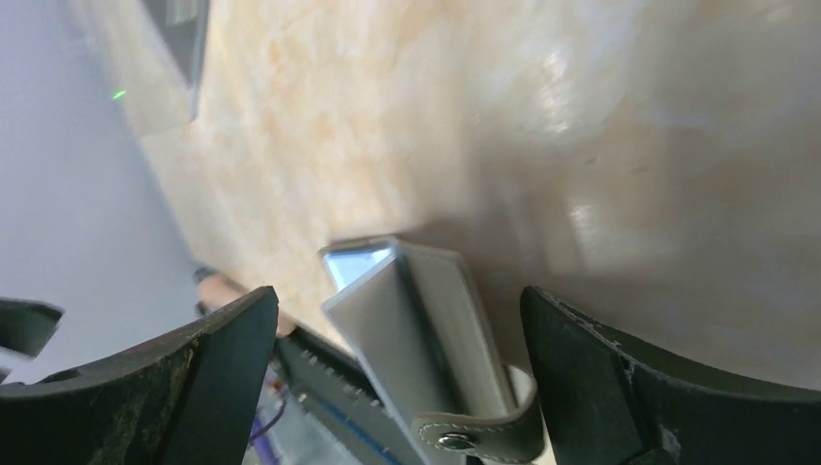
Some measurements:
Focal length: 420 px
How far to the side of the end effector does the bifold card holder at pixel (406, 312) lie? 0.2 cm right.
For this image, determine the depth of the bifold card holder at pixel (406, 312). About 18.0 cm.
